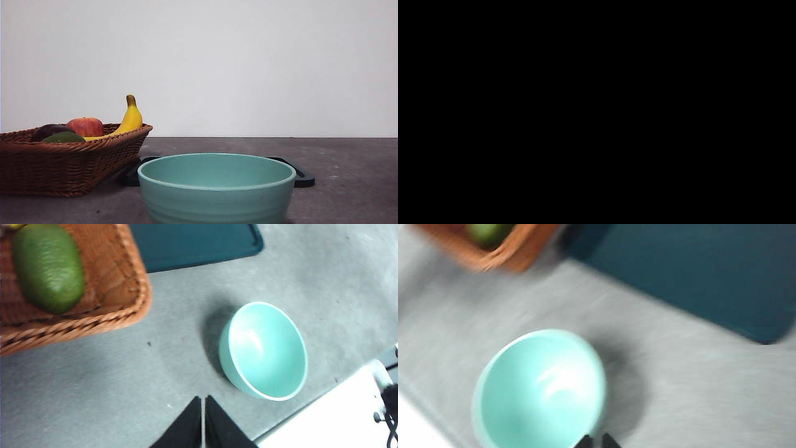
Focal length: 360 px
lateral move to align with the teal bowl located at x=539, y=397: left 57 mm
the teal bowl located at x=539, y=397 distance to camera: 371 mm
